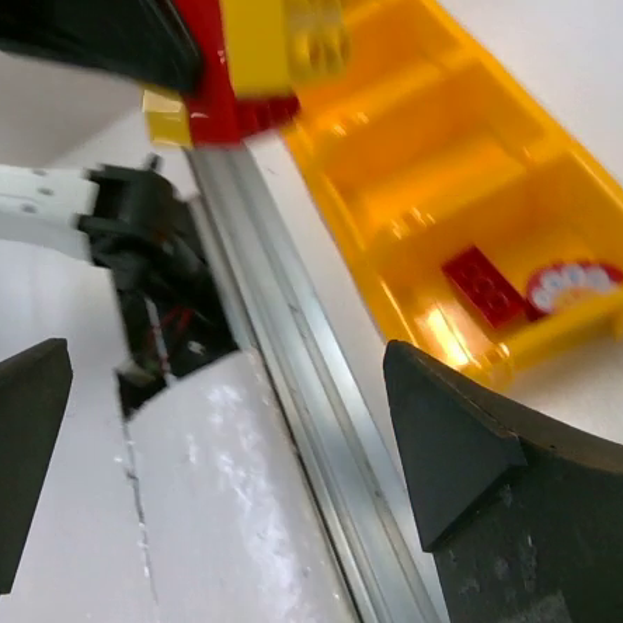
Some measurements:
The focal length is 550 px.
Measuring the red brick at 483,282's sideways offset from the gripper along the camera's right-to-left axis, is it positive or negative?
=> Negative.
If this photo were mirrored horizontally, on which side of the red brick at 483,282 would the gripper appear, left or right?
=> Right.
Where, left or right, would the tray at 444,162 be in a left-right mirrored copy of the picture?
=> Left.
